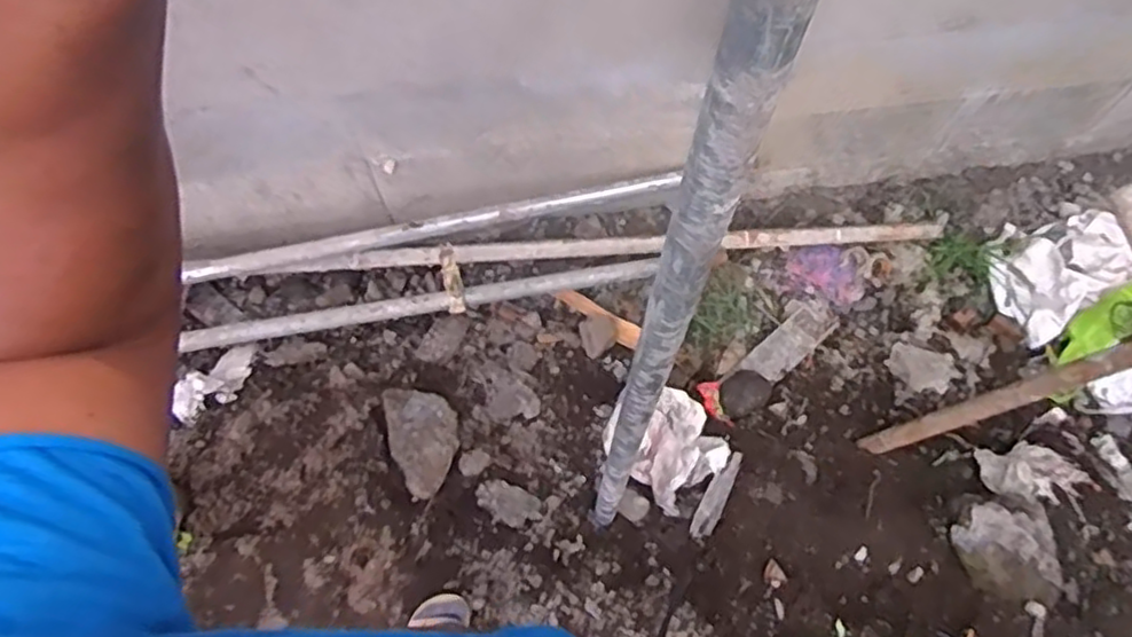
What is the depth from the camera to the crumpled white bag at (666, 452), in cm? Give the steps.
Edge pixels: (621, 393), (703, 480)
Real size parallel to the image plane ≈ 27.5 cm
Apparent size = sqrt((703 - 621)^2 + (480 - 393)^2) = 120 px
Focal length ≈ 760 px
Distance from the camera = focal length * real size / apparent size = 760 * 27.5 / 120 = 174.2 cm
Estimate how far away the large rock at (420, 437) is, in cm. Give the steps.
Edge pixels: (413, 389), (428, 500)
Real size parallel to the image plane ≈ 24.9 cm
Apparent size = sqrt((428 - 413)^2 + (500 - 389)^2) = 112 px
Distance from the camera = focal length * real size / apparent size = 760 * 24.9 / 112 = 169.0 cm
